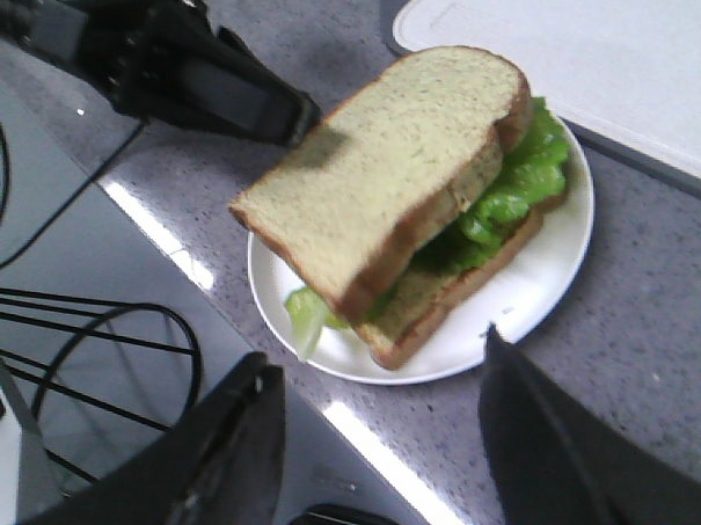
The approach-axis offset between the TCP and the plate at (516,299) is 0.15 meters.
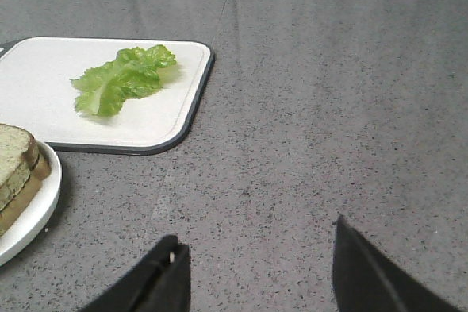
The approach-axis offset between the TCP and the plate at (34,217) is 0.21 meters.
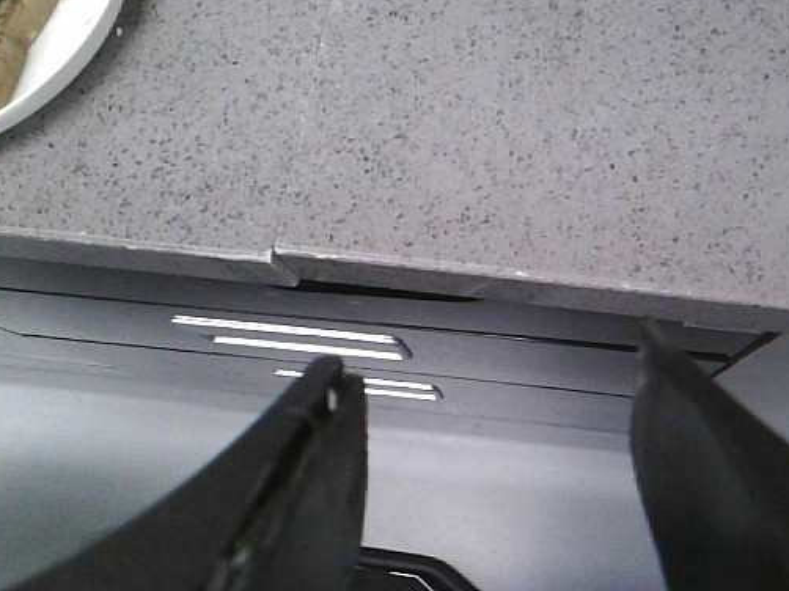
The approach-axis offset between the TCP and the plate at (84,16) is 0.24 meters.
